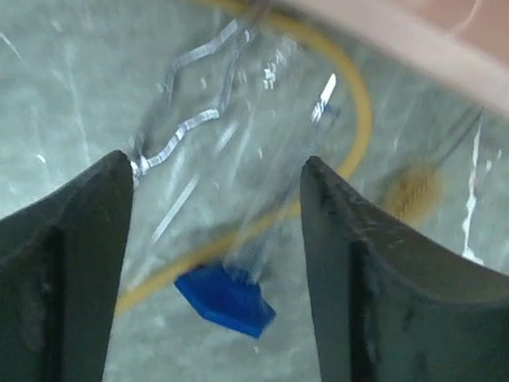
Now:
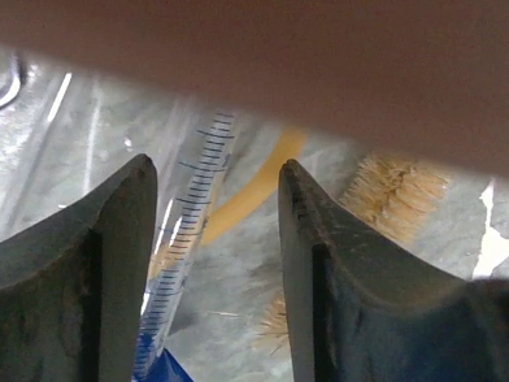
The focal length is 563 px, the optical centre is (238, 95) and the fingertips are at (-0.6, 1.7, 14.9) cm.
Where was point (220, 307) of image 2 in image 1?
[291, 271]
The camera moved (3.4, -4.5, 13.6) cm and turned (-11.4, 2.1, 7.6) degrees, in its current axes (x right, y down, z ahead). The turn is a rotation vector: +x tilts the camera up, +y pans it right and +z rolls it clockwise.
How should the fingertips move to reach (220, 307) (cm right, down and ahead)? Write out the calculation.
Same point in image 1: (291, 271)
Lens distortion: small
Without the rotation = (291, 271) rotated by (11.4, -2.1, -7.6) degrees = (283, 147)
Parallax in y = 147 - 307 = -160 px
Pixels from centre = 147 - 95 = 52 px
Depth = (focal length × move down - pixels from centre × move ahead) / parallax = (563 × (-4.5) - 52 × 13.6) / (-160) = (-2533.5 - 707.2) / (-160) = -3240.7 / (-160) = 20.3 cm
Right of the camera = (x - centre x) × depth / focal length = (220 - 238) × 20.3 / 563 = -0.6 cm
Down from the camera = (y - centre y) × depth / focal length = (307 - 95) × 20.3 / 563 = 7.6 cm
Offset = (right, down, depth) - fingertips = (-0.6, 7.6, 20.3) - (-0.6, 1.7, 14.9) = (0.0, 5.9, 5.4) cm
Between the fingers? no
